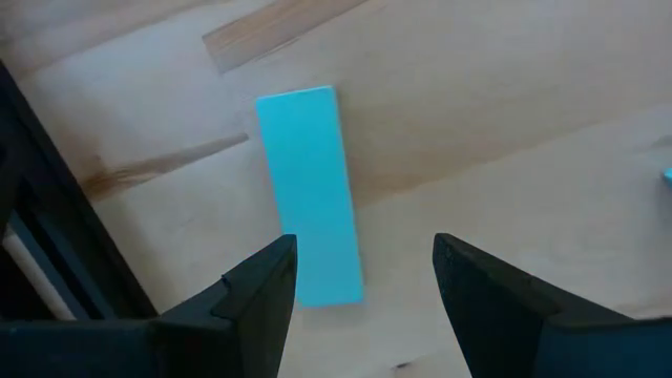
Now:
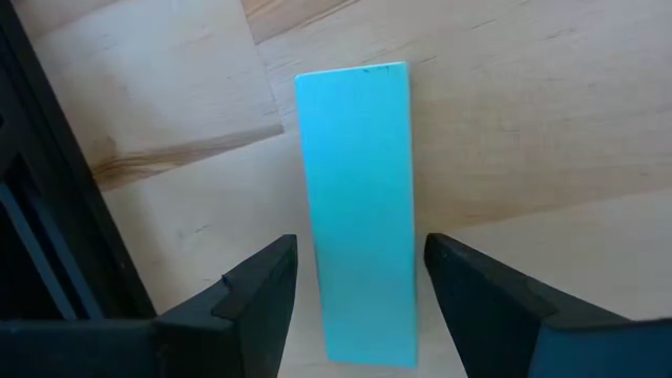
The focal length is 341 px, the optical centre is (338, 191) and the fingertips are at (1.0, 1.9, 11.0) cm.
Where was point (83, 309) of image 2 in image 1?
[91, 304]
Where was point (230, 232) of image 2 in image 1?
[211, 224]
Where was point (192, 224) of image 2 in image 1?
[176, 220]
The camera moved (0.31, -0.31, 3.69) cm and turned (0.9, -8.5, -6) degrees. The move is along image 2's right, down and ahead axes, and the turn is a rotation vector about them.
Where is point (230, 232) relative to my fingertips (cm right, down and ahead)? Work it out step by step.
Same point in image 1: (211, 224)
Lens distortion: small
With the camera's turn undone = (211, 224) rotated by (-0.9, 8.5, 6) degrees = (263, 218)
Shift in x = 263 - 230 = 33 px
Pixels from centre = 263 - 338 = -75 px
Depth = (focal length * move right - pixels from centre * move ahead) / shift = (341 * 0.31 - (-75) * 3.69) / 33 = (105.71 - (-276.75)) / 33 = 382.46 / 33 = 11.6 cm
Right of the camera = (x - centre x) * depth / focal length = (230 - 338) * 11.6 / 341 = -3.7 cm
Down from the camera = (y - centre y) * depth / focal length = (232 - 191) * 11.6 / 341 = 1.4 cm
From the fingertips = (right, down, depth) - fingertips = (-3.7, 1.4, 11.6) - (1.0, 1.9, 11.0) = (-4.7, -0.5, 0.6) cm
Between the fingers? maybe
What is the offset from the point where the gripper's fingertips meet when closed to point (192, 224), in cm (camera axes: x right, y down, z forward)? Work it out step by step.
Same point in image 1: (176, 220)
Lens distortion: small
With the camera's turn undone = (176, 220) rotated by (-0.9, 8.5, 6) degrees = (232, 210)
Shift in x = 232 - 192 = 40 px
Pixels from centre = 232 - 338 = -106 px
Depth = (focal length * move right - pixels from centre * move ahead) / shift = (341 * 0.31 - (-106) * 3.69) / 40 = (105.71 - (-391.14)) / 40 = 496.85 / 40 = 12.4 cm
Right of the camera = (x - centre x) * depth / focal length = (192 - 338) * 12.4 / 341 = -5.3 cm
Down from the camera = (y - centre y) * depth / focal length = (224 - 191) * 12.4 / 341 = 1.2 cm
From the fingertips = (right, down, depth) - fingertips = (-5.3, 1.2, 12.4) - (1.0, 1.9, 11.0) = (-6.3, -0.7, 1.4) cm
Between the fingers? no
